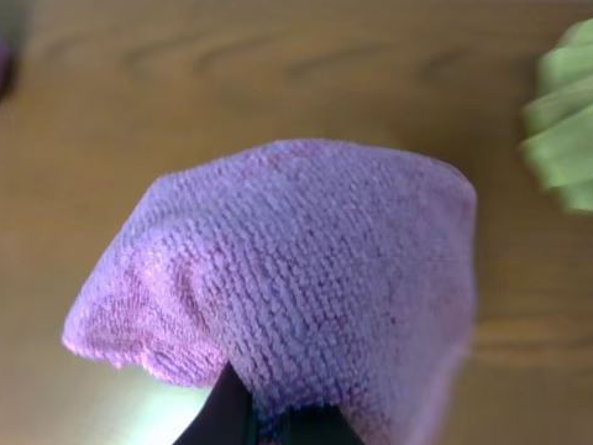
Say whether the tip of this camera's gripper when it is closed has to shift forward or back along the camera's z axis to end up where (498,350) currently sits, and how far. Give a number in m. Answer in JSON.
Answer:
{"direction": "forward", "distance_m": 0.250}

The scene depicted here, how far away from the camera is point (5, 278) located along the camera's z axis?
425mm

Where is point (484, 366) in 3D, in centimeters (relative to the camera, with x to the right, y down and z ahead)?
(15.6, 12.0, 34.5)

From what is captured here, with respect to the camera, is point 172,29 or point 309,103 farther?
point 172,29

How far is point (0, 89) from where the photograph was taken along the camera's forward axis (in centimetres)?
47.5

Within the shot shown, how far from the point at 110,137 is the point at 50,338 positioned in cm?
22.7

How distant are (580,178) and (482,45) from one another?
0.153 metres

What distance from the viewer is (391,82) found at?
40.1 centimetres

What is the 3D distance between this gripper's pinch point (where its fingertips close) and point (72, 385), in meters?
0.394

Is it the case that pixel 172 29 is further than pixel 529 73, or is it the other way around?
pixel 172 29

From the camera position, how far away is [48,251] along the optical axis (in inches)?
16.66

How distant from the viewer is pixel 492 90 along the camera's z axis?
385 millimetres

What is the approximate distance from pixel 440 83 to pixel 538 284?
0.663 ft

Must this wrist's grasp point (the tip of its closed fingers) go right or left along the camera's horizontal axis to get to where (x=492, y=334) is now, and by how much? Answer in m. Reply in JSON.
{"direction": "right", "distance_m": 0.171}

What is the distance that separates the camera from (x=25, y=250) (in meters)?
0.428

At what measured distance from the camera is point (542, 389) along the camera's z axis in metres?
0.336

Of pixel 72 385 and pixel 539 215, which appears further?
pixel 72 385

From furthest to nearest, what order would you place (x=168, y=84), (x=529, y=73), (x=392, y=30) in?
(x=168, y=84) > (x=392, y=30) > (x=529, y=73)

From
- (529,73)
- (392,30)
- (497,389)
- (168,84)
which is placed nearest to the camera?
(497,389)

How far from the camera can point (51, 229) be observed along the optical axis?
16.84 inches

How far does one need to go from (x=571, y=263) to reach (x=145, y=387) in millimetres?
399

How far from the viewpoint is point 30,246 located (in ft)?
1.402

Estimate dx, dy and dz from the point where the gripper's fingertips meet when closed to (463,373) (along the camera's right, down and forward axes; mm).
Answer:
(147, 93, 251)

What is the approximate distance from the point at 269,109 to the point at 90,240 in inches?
9.38

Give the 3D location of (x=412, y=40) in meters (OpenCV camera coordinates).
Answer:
(0.114, -0.182, 0.406)

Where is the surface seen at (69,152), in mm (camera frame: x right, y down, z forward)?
(-262, -81, 442)

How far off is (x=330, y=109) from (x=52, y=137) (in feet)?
1.064
